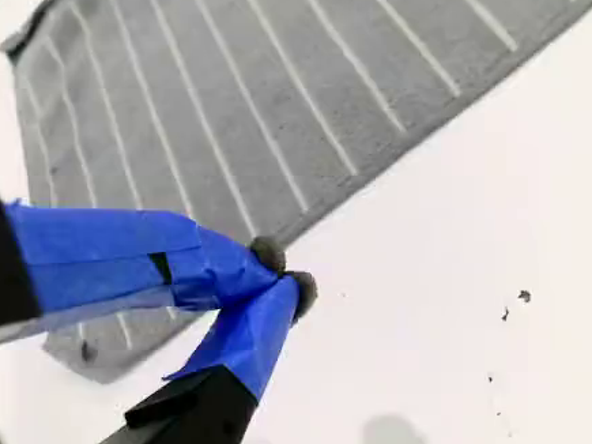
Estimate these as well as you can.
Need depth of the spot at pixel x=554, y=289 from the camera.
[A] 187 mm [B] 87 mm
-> [A] 187 mm
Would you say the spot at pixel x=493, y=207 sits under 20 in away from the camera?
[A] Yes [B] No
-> [A] Yes
